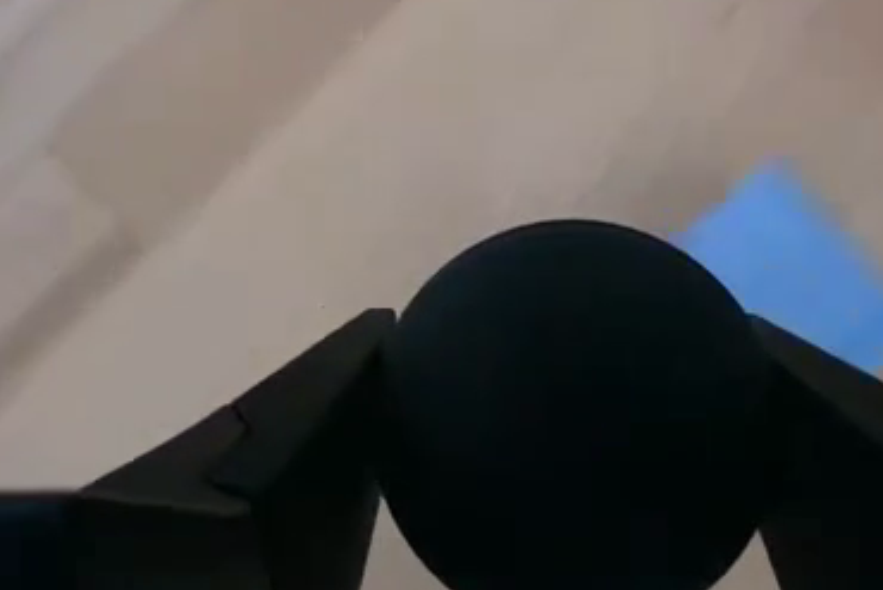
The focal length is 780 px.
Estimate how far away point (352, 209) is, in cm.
22.2
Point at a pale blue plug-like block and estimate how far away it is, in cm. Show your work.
Pixel: (776, 249)
Edge pixels: (728, 199), (880, 367)
Size in pixels = √((880 − 728)² + (367 − 199)²) = 227 px
True size ≈ 5.4 cm
Depth = focal length × true size ÷ size in pixels = 780 × 5.4 ÷ 227 = 18.6 cm
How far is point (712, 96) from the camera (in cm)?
22.5
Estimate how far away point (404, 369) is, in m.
0.090
